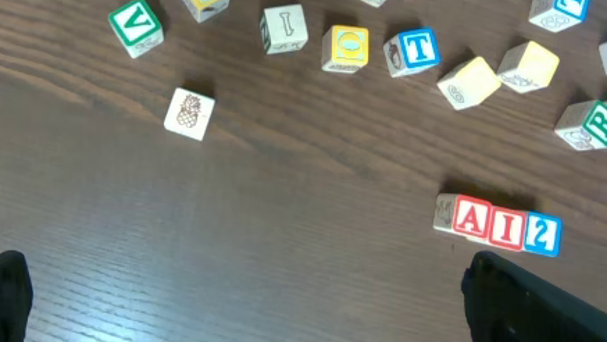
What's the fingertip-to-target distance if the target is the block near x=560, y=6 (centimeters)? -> 41.4 centimetres
